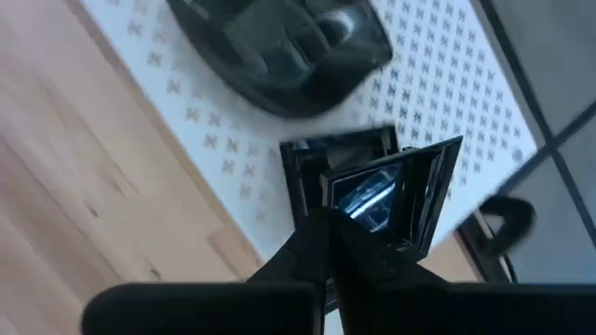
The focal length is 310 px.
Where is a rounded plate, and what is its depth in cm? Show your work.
Location: (280, 46)
Edges: (203, 59), (390, 59)
Span in the image = 390 − 203 = 187 px
True span ≈ 9.5 cm
Distance from the camera = focal length × true span / span in the image = 310 × 9.5 / 187 = 15.7 cm
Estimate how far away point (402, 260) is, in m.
0.068
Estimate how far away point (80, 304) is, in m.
0.256
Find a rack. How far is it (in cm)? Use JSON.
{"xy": [300, 167], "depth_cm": 15.3}
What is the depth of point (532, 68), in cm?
155.8
